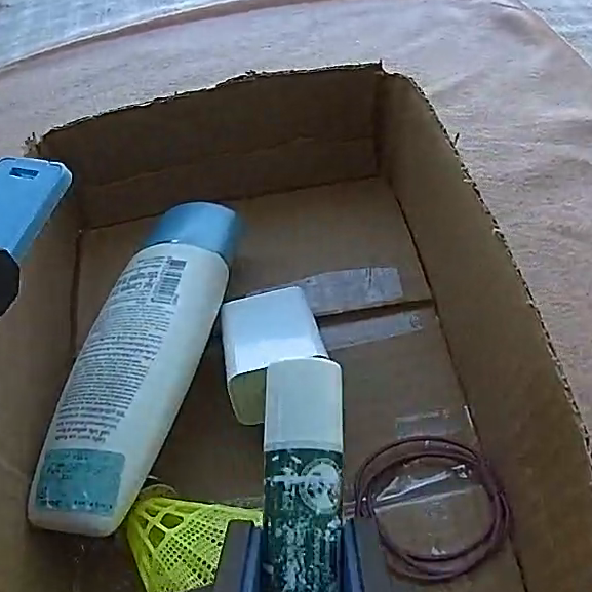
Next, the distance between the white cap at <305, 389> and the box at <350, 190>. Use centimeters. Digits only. 19.3
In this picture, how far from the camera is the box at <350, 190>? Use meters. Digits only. 0.290
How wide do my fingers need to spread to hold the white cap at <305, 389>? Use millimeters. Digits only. 15
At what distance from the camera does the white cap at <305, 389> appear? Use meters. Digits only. 0.121
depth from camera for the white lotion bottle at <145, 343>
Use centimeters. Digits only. 20.7
